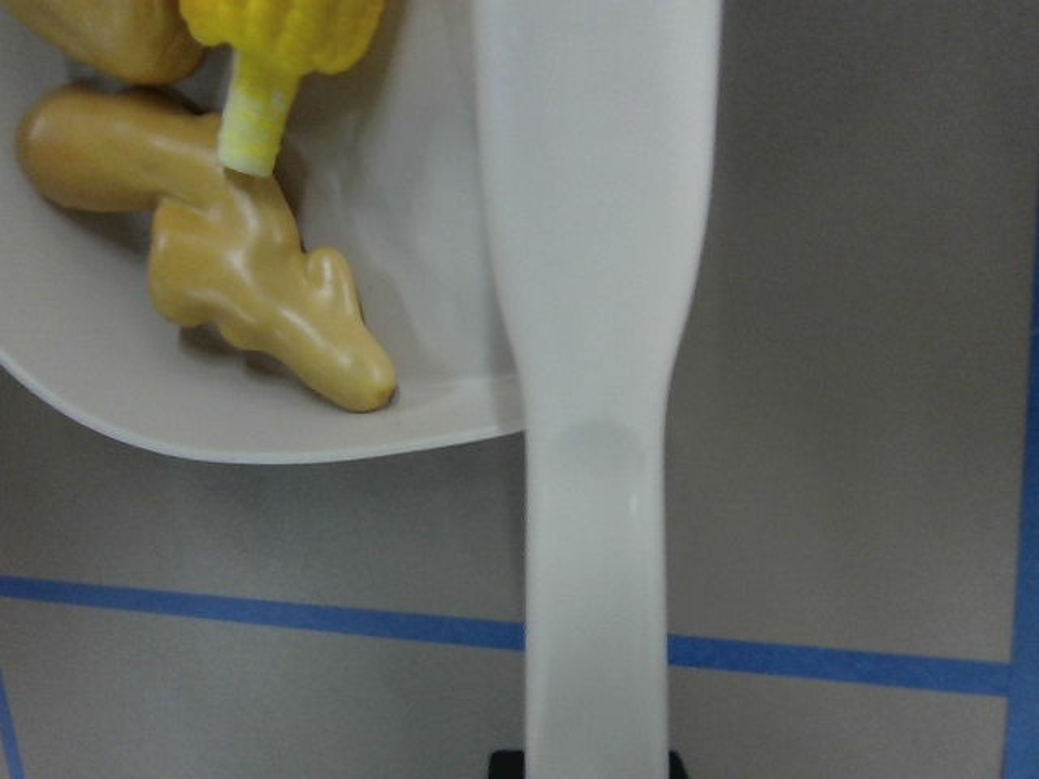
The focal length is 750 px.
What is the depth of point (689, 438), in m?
0.211
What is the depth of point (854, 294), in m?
0.189
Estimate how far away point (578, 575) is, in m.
0.130
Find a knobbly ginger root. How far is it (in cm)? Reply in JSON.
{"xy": [229, 263], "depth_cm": 21.0}
